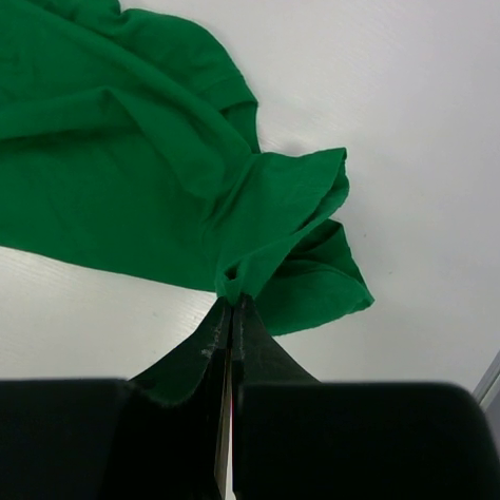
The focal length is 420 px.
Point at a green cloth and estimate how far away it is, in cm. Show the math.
Pixel: (83, 130)
Opposite edges: (105, 269), (180, 19)
Size in the image = √((180 − 105)² + (269 − 19)²) = 261 px
True size ≈ 19.5 cm
Distance = focal length × true size ÷ size in the image = 420 × 19.5 ÷ 261 = 31.4 cm
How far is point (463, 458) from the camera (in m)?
0.030
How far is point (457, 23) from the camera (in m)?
0.325
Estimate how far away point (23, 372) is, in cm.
34.6
